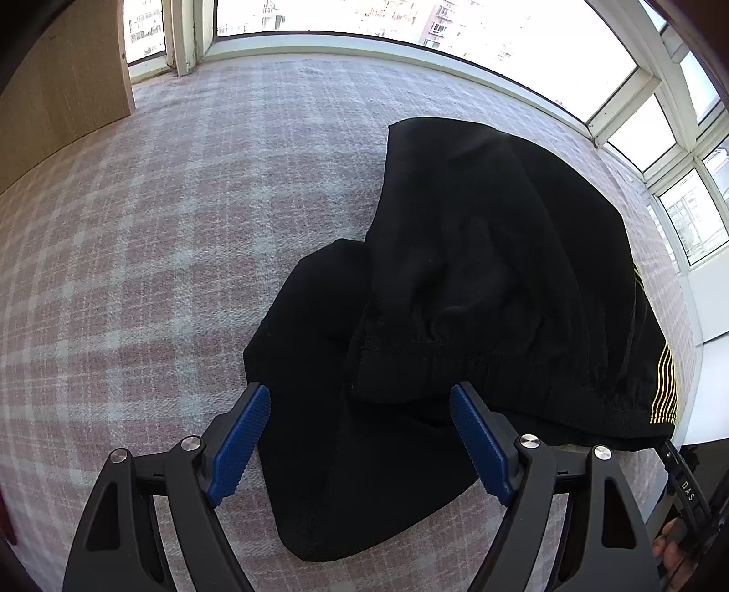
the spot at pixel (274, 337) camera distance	0.132 m.
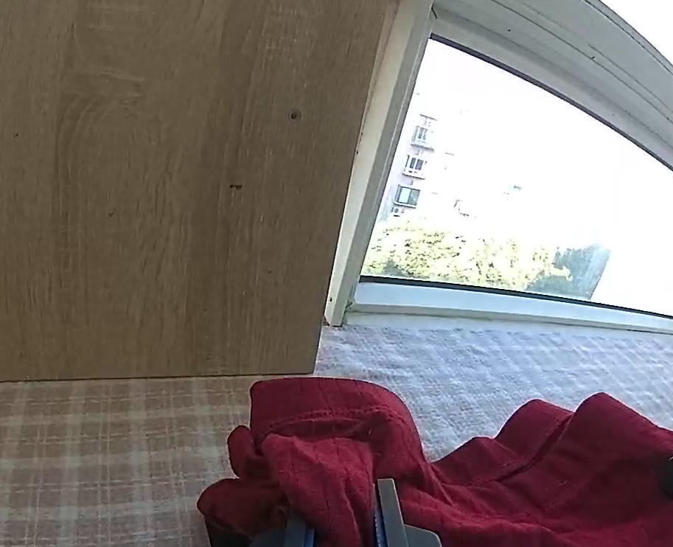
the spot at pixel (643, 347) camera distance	0.658 m.
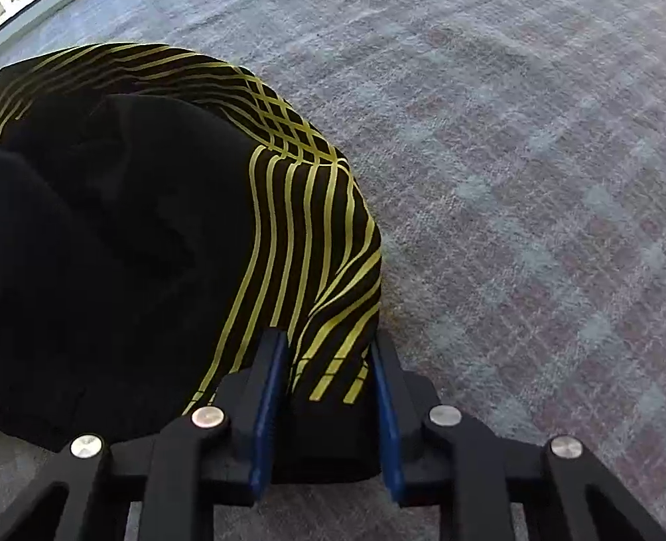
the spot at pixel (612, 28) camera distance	0.200 m.
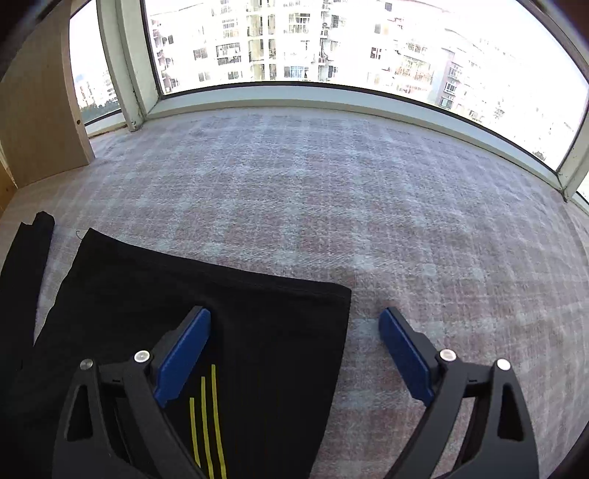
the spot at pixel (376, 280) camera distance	0.130 m.
